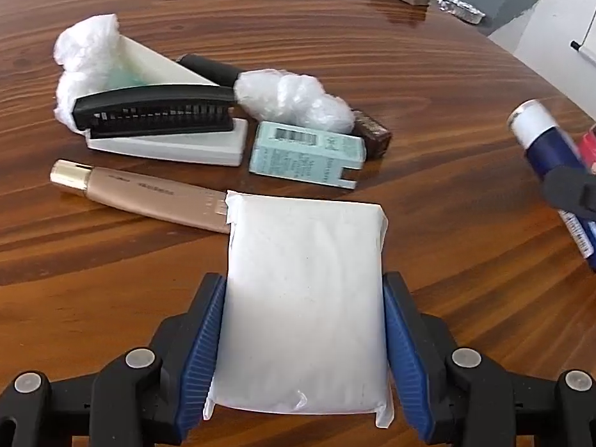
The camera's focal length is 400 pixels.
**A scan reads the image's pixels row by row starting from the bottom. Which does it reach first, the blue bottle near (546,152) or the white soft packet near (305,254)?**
The white soft packet.

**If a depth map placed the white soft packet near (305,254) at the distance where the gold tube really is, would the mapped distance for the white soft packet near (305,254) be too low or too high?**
Too high.

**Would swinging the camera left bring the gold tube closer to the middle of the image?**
Yes.

